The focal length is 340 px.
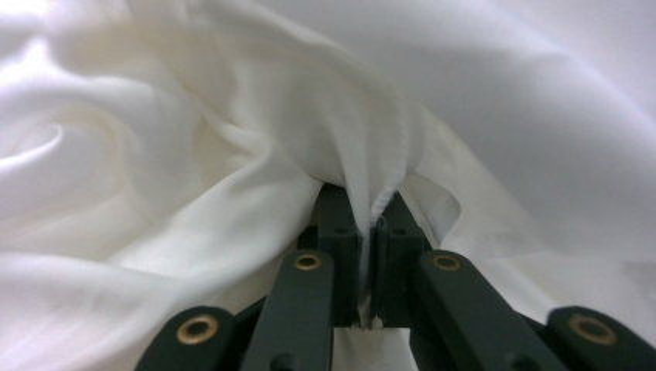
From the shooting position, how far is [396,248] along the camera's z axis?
0.077 meters

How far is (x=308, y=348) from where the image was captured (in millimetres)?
52

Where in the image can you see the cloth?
[232,178]

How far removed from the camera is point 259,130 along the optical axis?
9.3cm

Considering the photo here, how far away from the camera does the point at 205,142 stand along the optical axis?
0.098 metres

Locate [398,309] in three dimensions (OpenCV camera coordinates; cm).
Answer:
(1.7, 3.0, 8.1)

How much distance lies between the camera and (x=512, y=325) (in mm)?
56

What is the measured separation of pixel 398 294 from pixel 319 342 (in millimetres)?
33

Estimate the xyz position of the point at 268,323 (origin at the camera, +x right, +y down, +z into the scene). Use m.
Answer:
(-0.010, 0.023, 0.056)

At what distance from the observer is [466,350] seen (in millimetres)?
54

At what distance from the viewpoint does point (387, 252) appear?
0.077 m

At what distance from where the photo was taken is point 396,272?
0.078 meters
